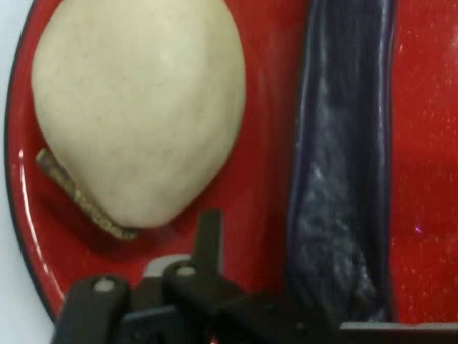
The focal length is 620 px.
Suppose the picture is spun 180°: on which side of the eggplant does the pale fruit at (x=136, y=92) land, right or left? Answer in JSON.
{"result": "right"}
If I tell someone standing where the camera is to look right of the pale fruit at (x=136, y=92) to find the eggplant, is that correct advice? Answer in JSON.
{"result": "yes"}
